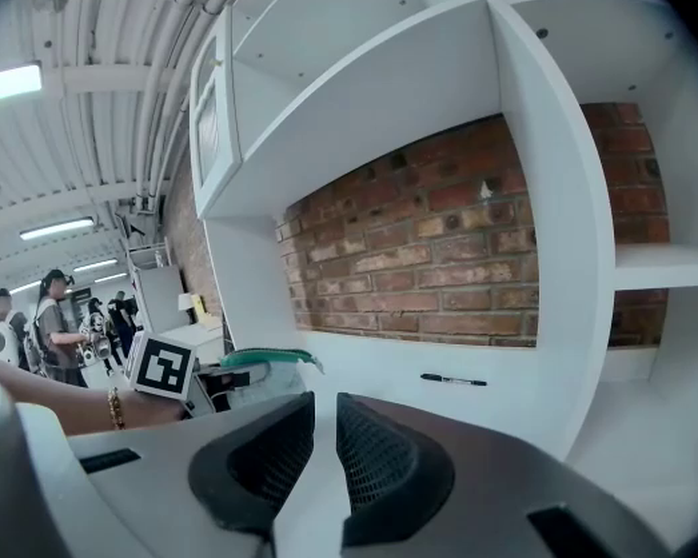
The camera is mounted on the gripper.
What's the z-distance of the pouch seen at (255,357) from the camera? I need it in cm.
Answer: approx. 27.8 centimetres
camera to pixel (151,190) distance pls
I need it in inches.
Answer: approx. 70.9 inches
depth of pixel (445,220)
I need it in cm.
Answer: approx. 43.8 centimetres
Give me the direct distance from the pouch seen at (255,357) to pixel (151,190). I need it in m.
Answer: approx. 3.085 metres
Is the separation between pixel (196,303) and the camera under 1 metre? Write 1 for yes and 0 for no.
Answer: 0
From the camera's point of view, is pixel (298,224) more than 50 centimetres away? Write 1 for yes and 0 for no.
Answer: 1
